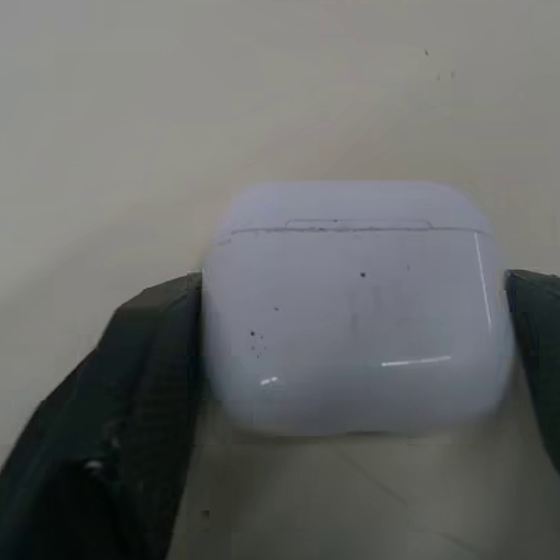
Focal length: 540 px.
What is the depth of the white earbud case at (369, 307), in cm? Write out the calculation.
Actual span ≈ 4.9 cm
Edges: (204, 311), (507, 304)
Span in the image = √((507 − 204)² + (311 − 304)²) = 303 px
Distance from the camera = focal length × actual span ÷ span in the image = 540 × 4.9 ÷ 303 = 8.7 cm
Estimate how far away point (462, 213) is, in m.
0.09
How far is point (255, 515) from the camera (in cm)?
8.7
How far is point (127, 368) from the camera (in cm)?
6.7
